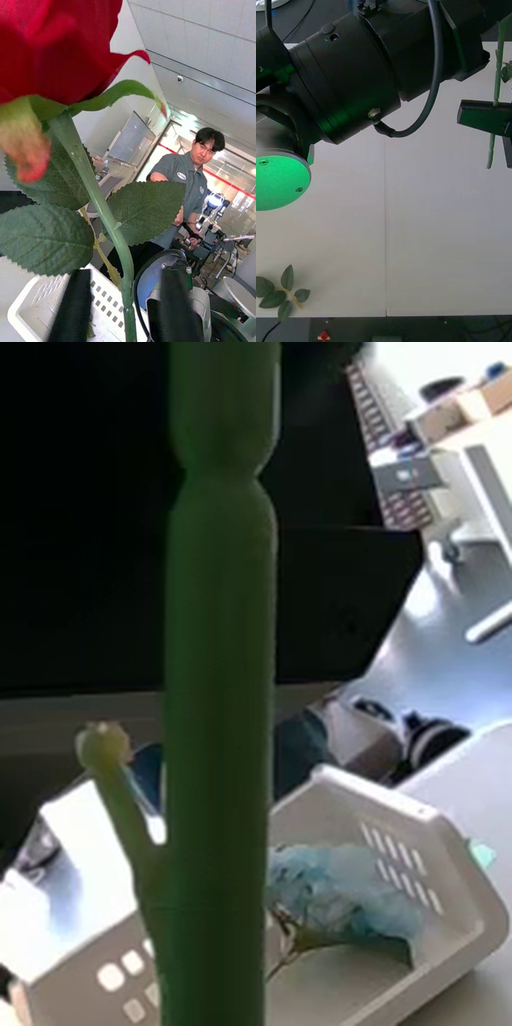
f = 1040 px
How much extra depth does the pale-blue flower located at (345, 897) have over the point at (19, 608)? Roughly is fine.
roughly 0.8 m
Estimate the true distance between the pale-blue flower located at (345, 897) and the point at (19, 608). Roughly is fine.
roughly 0.8 m
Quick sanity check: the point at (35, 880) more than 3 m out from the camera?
yes
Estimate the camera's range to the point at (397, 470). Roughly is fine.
roughly 3.4 m
